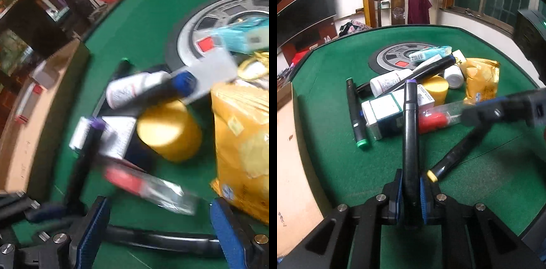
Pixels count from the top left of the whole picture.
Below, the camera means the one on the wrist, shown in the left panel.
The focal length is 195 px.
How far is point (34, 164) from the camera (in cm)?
22.0
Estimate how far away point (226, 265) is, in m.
0.10
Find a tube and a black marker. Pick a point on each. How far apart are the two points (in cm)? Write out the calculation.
Tube: at (149, 187), depth: about 13.2 cm
Black marker: at (162, 242), depth: about 12.2 cm
Gap in the image plane: about 3.8 cm
Depth gap = 13.2 - 12.2 = 1.0 cm
Total distance = sqrt(gap in the image plane^2 + depth gap^2) = sqrt(3.8^2 + 1.0^2) = 3.9 cm
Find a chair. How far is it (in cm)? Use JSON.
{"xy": [20, 23], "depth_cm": 35.7}
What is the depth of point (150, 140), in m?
0.13
